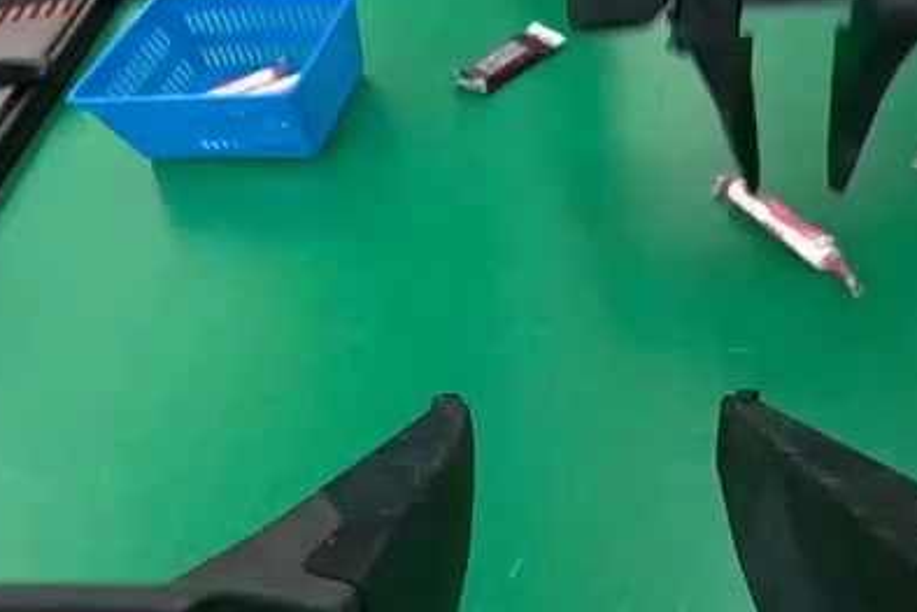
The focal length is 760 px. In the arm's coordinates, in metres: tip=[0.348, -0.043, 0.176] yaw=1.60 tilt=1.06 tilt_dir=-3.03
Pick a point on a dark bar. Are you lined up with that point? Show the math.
Dark bar: at (513, 59)
Spot straight below the gripper: below the image
Gap right in the image ≈ -0.046 m
Gap up in the image ≈ 0.350 m
Image right, in the arm's axes = (cos(yaw), sin(yaw)) = (cos(1.60), sin(1.60)) = (-0.029, 1.000)
Image up, in the arm's axes = (-sin(yaw), cos(yaw)) = (-1.000, -0.029)
Move = gap right · image right + gap up · image up = -0.046 · (-0.029, 1.000) + 0.350 · (-1.000, -0.029) = (-0.349, -0.056) m
Target = tip + move = (0.348, -0.043) + (-0.349, -0.056) = (-0.001, -0.099) m
Length of the move = √((-0.349)² + (-0.056)²) = 0.353 m
Lined up (within 0.02 m)? 0.353 ≥ 0.02, so no
